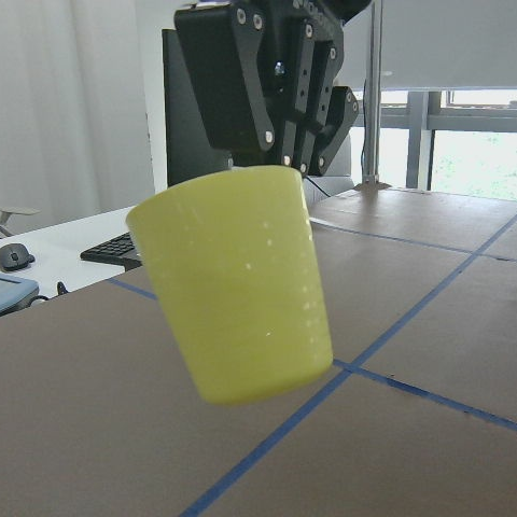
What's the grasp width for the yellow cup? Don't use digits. six centimetres
